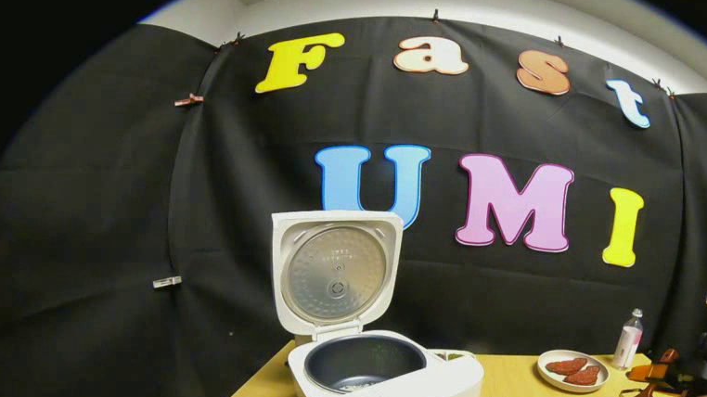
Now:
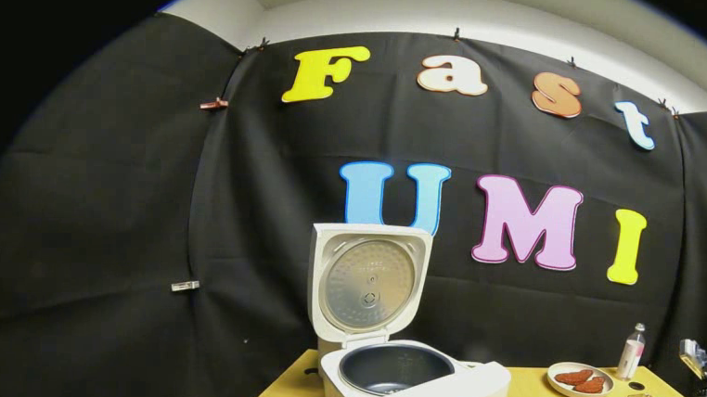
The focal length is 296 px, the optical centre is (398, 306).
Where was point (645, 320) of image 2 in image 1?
[643, 305]
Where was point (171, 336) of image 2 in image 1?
[156, 333]
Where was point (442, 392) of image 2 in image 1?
[413, 389]
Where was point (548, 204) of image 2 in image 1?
[537, 183]
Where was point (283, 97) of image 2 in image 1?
[256, 88]
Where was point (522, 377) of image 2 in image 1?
[511, 367]
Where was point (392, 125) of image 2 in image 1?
[369, 108]
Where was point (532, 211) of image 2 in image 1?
[519, 190]
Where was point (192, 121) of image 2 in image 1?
[167, 119]
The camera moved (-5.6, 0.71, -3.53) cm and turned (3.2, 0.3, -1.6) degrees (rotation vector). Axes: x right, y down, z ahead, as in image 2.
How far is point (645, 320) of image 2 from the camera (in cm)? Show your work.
Same point in image 1: (643, 305)
Lens distortion: too large to triangulate
Depth by eye ≈ 86.8 cm
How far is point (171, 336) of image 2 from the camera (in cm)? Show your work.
Same point in image 1: (156, 333)
Lens distortion: too large to triangulate
Depth by eye ≈ 72.5 cm
